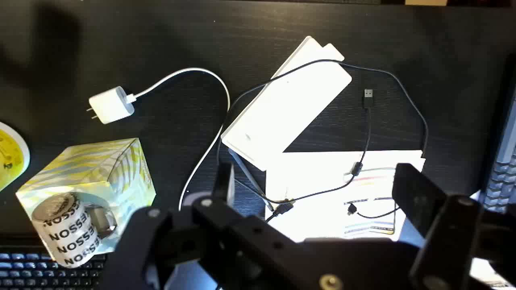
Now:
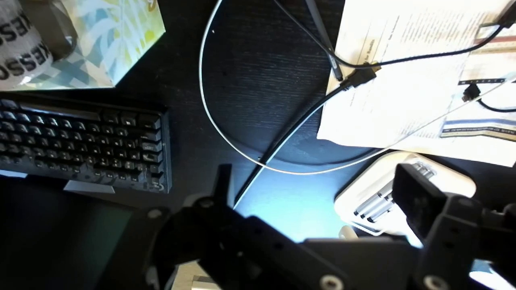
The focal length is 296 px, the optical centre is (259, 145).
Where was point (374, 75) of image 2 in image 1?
[292, 206]
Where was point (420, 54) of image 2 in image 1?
[316, 192]
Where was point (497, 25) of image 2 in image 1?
[351, 174]
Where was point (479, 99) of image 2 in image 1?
[357, 212]
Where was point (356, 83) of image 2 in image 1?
[282, 212]
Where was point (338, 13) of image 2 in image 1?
[263, 175]
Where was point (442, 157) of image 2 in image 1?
hidden
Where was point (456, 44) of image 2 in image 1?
[334, 184]
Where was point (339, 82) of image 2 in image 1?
[272, 212]
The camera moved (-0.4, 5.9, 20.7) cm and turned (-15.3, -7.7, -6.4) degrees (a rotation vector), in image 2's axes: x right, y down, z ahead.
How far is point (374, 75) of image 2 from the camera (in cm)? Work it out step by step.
In image 1: (292, 206)
Lens distortion: small
Corrected for the turn = (292, 206) rotated by (15.3, 7.7, 6.4) degrees = (329, 132)
Disparity in y = 132 − 75 = 57 px
Pixels from centre = 132 − 145 = -13 px
Depth = (focal length × move down − pixels from centre × move ahead) ÷ disparity = (296 × 5.9 − (-13) × 20.7) ÷ 57 = (1746.4 − (-269.1)) ÷ 57 = 2015.5 ÷ 57 = 35.4 cm
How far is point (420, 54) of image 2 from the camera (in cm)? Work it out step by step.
In image 1: (316, 192)
Lens distortion: small
Corrected for the turn = (316, 192) rotated by (15.3, 7.7, 6.4) degrees = (357, 121)
Disparity in y = 121 − 54 = 67 px
Pixels from centre = 121 − 145 = -24 px
Depth = (focal length × move down − pixels from centre × move ahead) ÷ disparity = (296 × 5.9 − (-24) × 20.7) ÷ 67 = (1746.4 − (-496.8)) ÷ 67 = 2243.2 ÷ 67 = 33.5 cm
